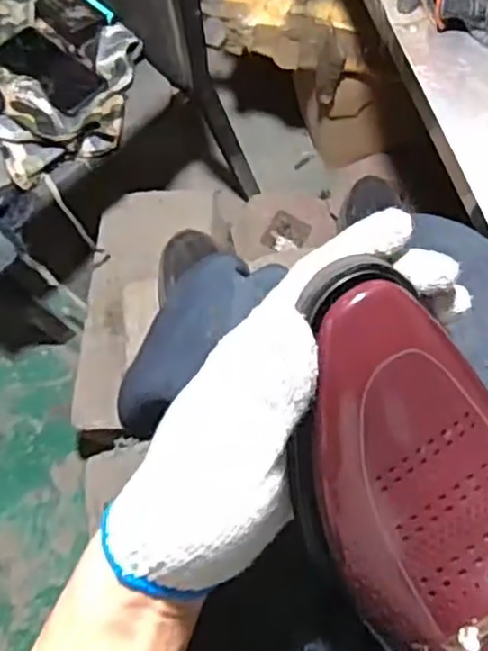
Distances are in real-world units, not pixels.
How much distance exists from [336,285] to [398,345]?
38mm

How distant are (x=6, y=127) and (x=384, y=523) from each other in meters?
0.858

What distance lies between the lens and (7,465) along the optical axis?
1359 mm

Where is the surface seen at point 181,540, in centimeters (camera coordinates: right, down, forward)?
(-2.1, 7.9, 30.7)

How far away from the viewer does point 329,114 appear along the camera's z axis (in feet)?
3.878

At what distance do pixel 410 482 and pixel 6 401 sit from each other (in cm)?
119.9

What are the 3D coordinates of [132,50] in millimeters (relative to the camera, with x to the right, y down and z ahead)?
(-169, -412, 977)

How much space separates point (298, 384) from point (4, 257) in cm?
77.1

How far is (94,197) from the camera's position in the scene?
1368 mm

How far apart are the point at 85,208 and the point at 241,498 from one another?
1158mm

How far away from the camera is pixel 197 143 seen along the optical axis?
1438 mm

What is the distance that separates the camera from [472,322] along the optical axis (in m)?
0.469

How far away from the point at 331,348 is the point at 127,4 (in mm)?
817

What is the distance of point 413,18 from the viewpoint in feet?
2.208

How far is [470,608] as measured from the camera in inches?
11.22

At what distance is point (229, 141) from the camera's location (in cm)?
119.1

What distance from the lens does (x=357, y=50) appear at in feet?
3.339

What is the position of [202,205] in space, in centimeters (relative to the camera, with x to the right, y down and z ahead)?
(-7.3, -22.3, 122.7)
